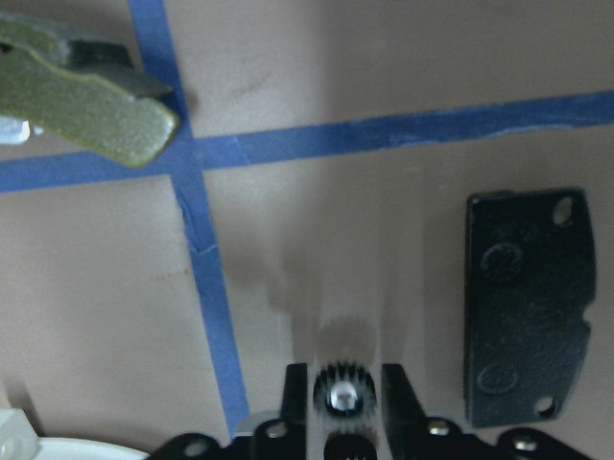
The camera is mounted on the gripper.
- From where this photo was taken, how far away is the gear @ (343, 388)? A rough figure will do.
- The camera is 155 mm from the gear @ (343, 388).
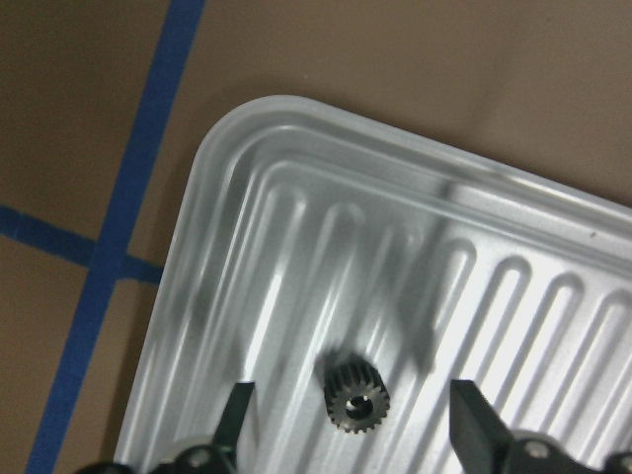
- From where this photo was taken, how far away is the ribbed silver tray? A rough figure will do.
- The camera is 154 mm from the ribbed silver tray.
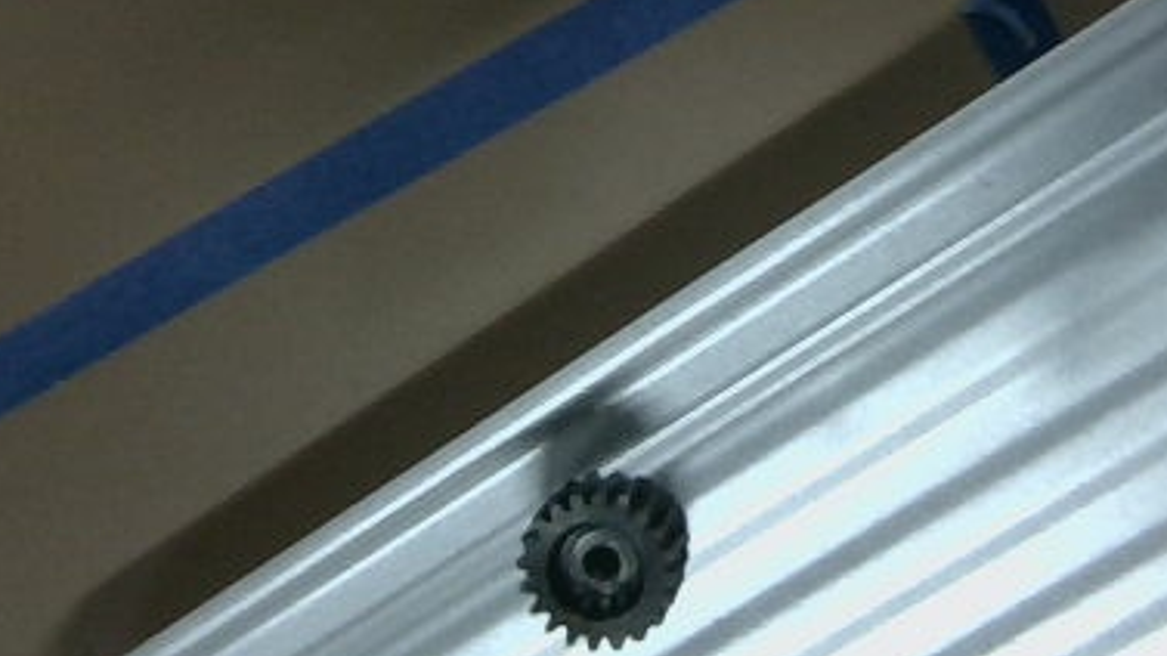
- From where this photo was taken, how far away is the gear? A rough figure will do.
- The camera is 192 mm from the gear.
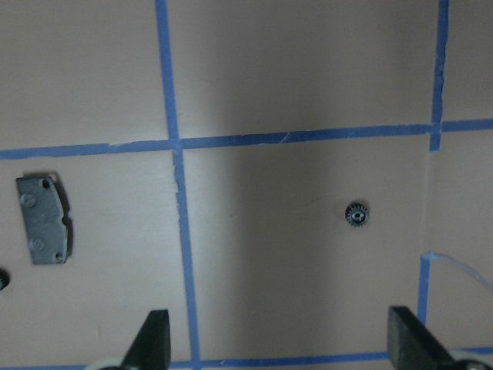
- From where this photo was taken, how far away is the gear @ (357, 212)? A rough figure will do.
- The camera is 344 mm from the gear @ (357, 212).
